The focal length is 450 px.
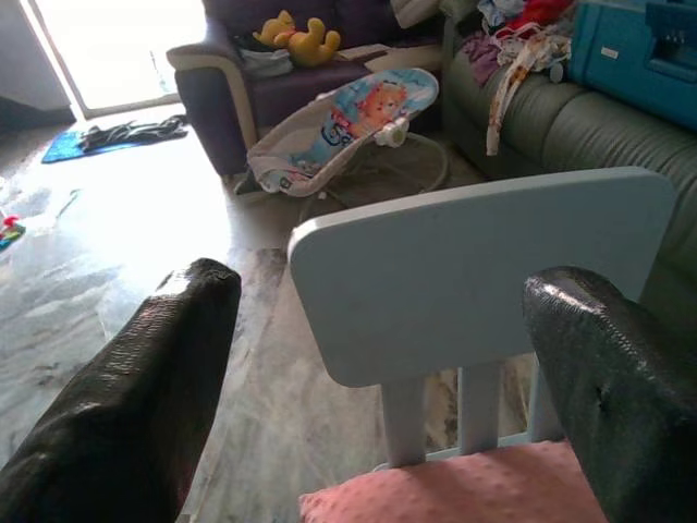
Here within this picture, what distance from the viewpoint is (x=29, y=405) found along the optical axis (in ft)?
3.287

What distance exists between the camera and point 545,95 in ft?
3.607

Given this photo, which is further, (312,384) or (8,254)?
(8,254)

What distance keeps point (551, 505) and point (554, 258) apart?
0.813 ft

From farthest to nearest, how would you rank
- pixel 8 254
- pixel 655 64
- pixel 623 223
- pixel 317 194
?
pixel 8 254 → pixel 317 194 → pixel 655 64 → pixel 623 223

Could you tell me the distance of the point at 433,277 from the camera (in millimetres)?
398

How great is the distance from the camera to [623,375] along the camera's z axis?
0.066 meters

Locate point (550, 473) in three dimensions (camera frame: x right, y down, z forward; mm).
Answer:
(210, 222, 468)

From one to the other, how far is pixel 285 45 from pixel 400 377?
4.954ft

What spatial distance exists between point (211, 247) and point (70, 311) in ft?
1.383

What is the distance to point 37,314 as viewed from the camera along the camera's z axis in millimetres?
1217

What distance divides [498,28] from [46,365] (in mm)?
1542

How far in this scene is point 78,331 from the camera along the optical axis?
3.798 ft

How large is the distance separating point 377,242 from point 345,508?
0.966 ft

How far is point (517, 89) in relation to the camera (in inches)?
46.24

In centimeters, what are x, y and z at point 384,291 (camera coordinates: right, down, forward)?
(2.8, 2.4, 39.6)

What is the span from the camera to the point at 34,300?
1.260m

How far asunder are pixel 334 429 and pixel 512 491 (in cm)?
51.0

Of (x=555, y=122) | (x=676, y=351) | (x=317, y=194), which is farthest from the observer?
(x=317, y=194)

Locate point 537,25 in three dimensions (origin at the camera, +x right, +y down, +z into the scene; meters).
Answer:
(0.505, -0.656, 1.195)

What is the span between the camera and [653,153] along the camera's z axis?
85.0cm

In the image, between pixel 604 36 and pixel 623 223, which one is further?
pixel 604 36

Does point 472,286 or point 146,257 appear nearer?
point 472,286
